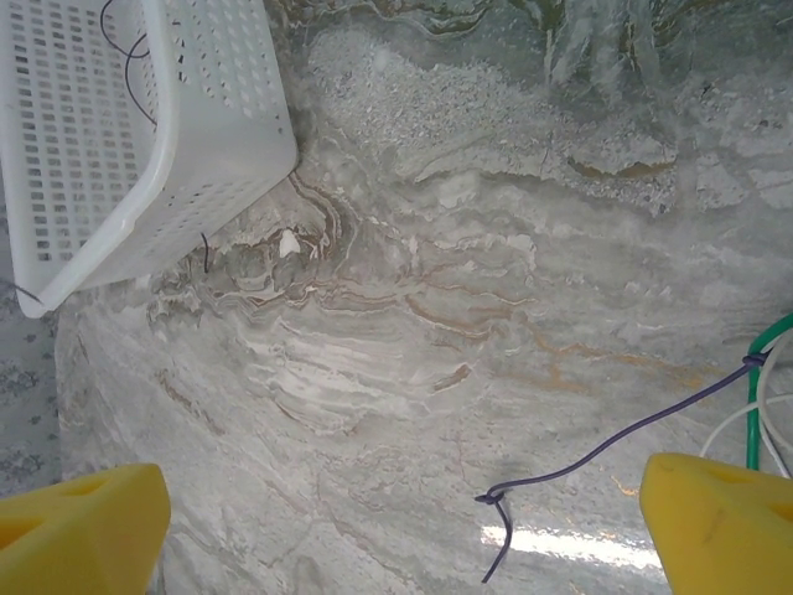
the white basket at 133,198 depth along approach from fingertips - 153 millimetres
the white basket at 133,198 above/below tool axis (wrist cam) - 18 millimetres up
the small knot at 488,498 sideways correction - 41 millimetres right
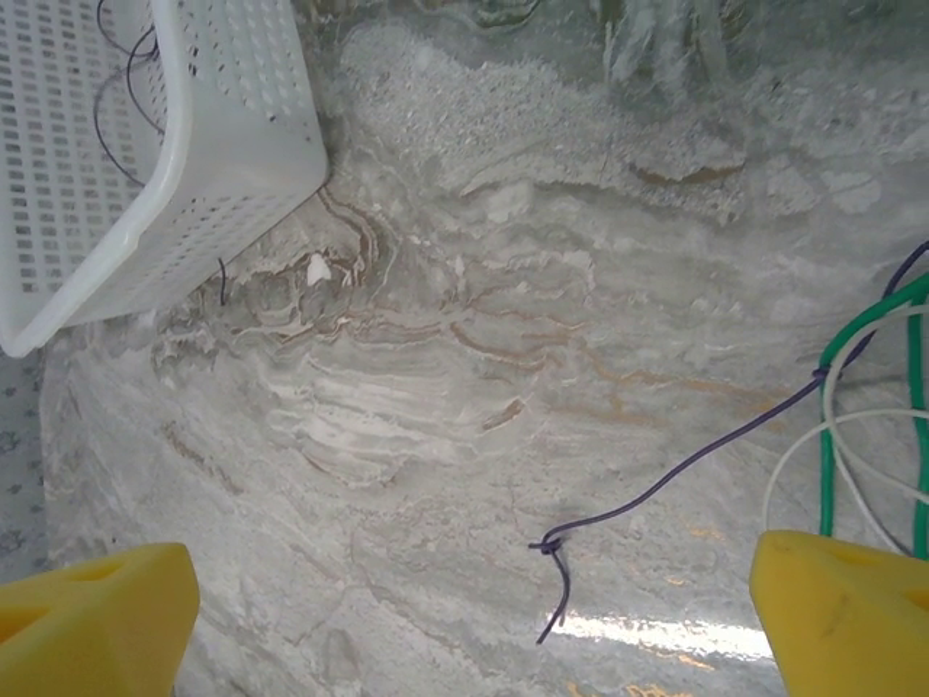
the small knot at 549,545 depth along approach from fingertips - 105 millimetres
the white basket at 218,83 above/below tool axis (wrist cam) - 72 millimetres up
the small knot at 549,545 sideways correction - 33 millimetres right
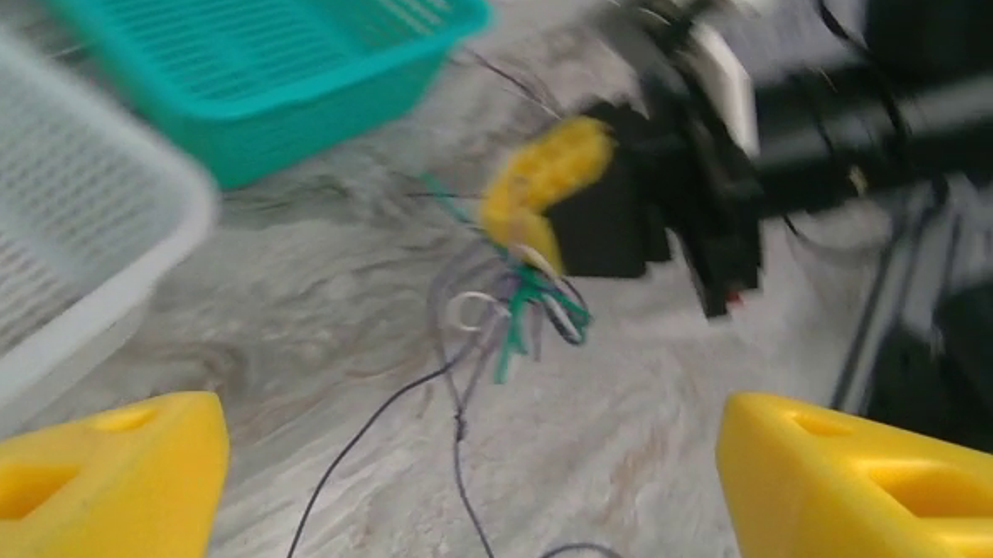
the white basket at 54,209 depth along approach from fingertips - 256 millimetres
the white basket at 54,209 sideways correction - 234 millimetres left
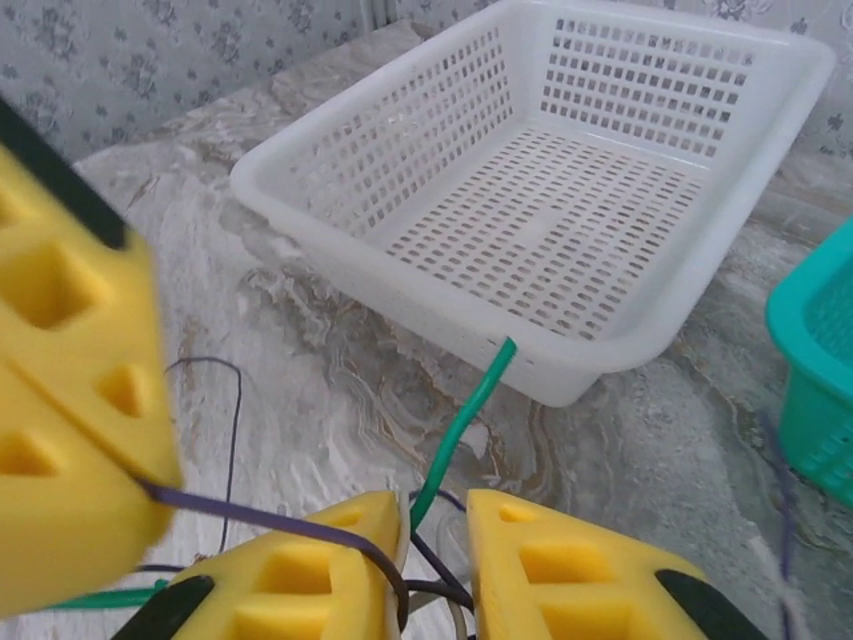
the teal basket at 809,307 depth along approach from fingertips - 126 millimetres
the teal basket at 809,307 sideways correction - 158 millimetres right
